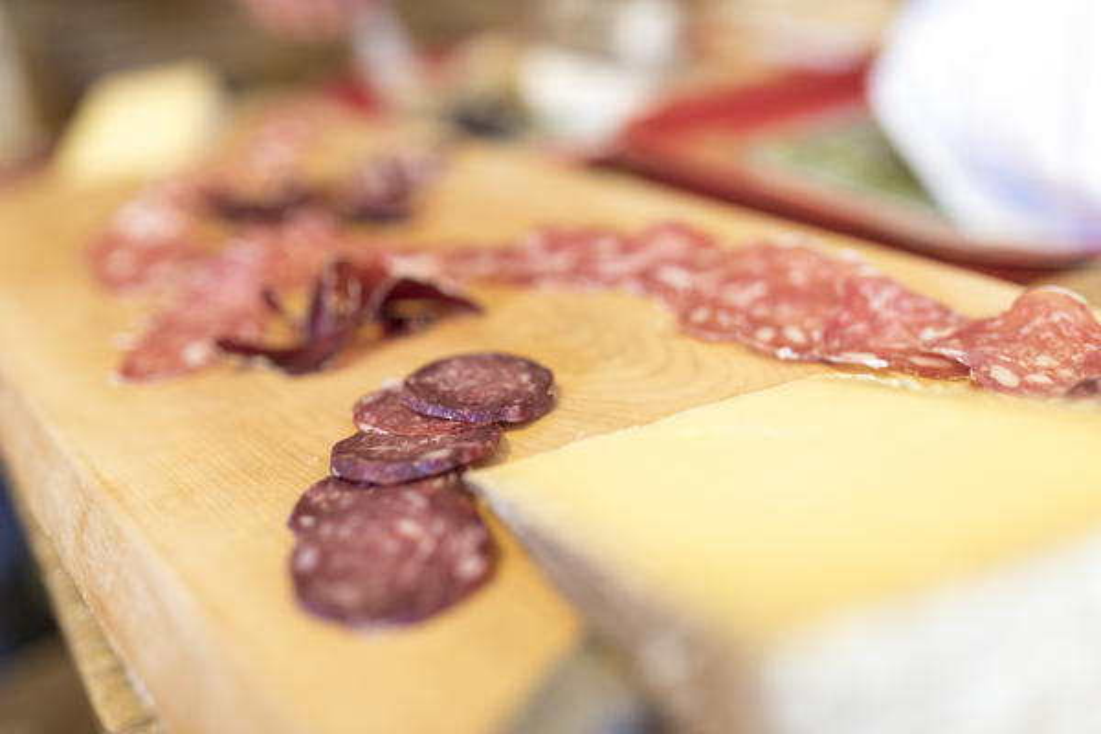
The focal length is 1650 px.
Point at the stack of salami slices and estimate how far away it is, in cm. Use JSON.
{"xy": [411, 492], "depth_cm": 39.4}
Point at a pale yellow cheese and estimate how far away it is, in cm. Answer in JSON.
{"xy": [142, 123], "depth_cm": 82.0}
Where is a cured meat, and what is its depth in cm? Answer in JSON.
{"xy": [349, 312], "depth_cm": 49.3}
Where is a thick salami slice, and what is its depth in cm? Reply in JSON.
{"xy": [393, 555], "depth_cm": 37.5}
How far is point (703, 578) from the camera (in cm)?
33.3
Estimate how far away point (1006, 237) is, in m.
0.550
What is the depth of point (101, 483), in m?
0.432
